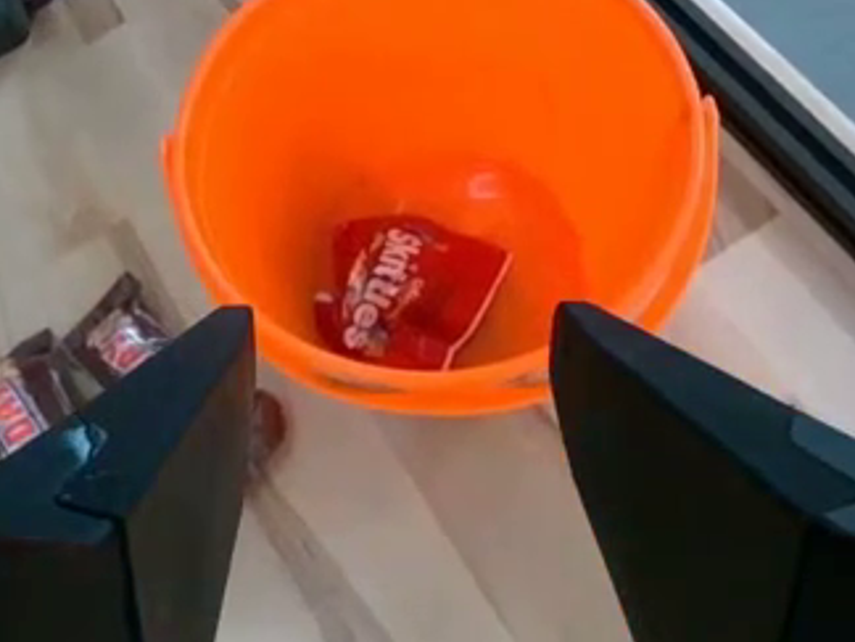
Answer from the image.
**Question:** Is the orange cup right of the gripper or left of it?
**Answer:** right

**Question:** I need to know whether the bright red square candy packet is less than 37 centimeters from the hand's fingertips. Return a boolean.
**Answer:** true

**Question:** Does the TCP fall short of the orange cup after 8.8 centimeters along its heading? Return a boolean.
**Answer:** true

